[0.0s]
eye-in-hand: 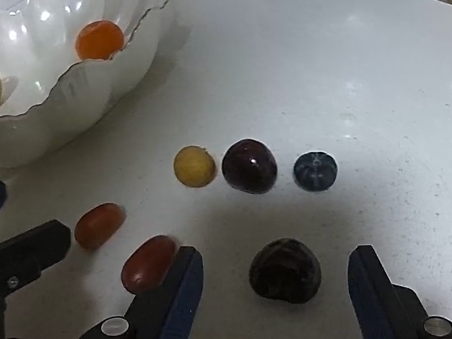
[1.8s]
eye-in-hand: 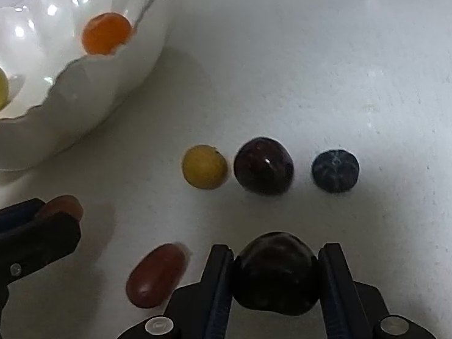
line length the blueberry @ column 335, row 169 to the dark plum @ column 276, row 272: 0.08 m
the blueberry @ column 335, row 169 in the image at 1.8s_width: 0.02 m
